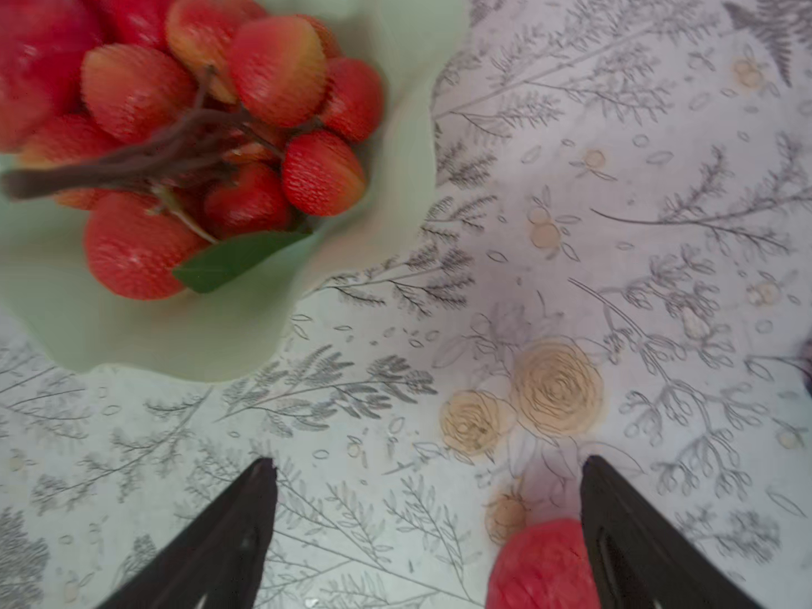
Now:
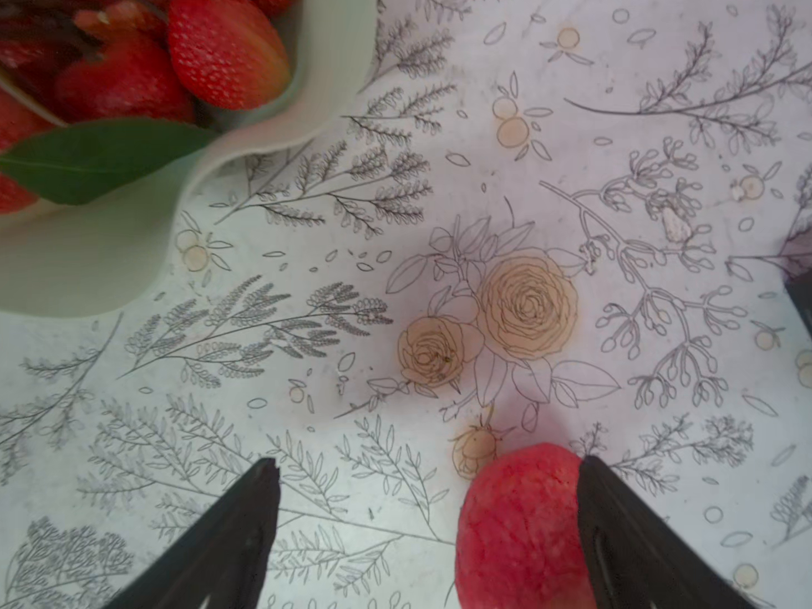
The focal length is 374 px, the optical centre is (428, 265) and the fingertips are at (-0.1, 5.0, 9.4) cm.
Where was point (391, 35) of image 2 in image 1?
[445, 155]
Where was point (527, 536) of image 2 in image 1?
[545, 601]
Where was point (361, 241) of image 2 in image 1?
[414, 321]
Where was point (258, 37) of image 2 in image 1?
[345, 169]
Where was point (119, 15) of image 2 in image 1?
[248, 151]
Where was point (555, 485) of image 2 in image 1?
[573, 558]
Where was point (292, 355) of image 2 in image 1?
[352, 415]
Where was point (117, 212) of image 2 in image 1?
[235, 297]
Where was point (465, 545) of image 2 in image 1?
[492, 605]
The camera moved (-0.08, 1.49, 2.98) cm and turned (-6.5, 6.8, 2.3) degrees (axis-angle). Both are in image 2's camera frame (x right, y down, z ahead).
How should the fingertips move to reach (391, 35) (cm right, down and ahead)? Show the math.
Match in image 1: (445, 155)
Lens distortion: small, but non-square pixels can throw off triangulation
Depth ≈ 15.6 cm
Right of the camera ≈ -1.6 cm
Down from the camera ≈ -9.0 cm
Offset = (right, down, depth) − fingertips = (-1.6, -9.0, 15.6) − (-0.1, 5.0, 9.4) = (-1.5, -14.0, 6.2) cm
Would the fingertips close on that exact spot? no
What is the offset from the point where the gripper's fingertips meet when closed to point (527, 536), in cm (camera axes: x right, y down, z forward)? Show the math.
Match in image 1: (545, 601)
Lens distortion: small
With the camera's turn undone = (545, 601) rotated by (6.5, -6.8, -2.3) degrees = (501, 520)
Parallax in x = 501 − 527 = -26 px
Pixels from centre = 501 − 428 = 73 px
Depth = (focal length × move right − pixels from centre × move ahead) ÷ parallax = (374 × (-0.08) − 73 × 2.98) ÷ (-26) = (-29.92 − 217.54) ÷ (-26) = -247.46 ÷ (-26) = 9.5 cm
Right of the camera ≈ 2.5 cm
Down from the camera ≈ 6.5 cm
Offset = (right, down, depth) − fingertips = (2.5, 6.5, 9.5) − (-0.1, 5.0, 9.4) = (2.6, 1.5, 0.1) cm
Would the fingertips close on that exact spot? maybe
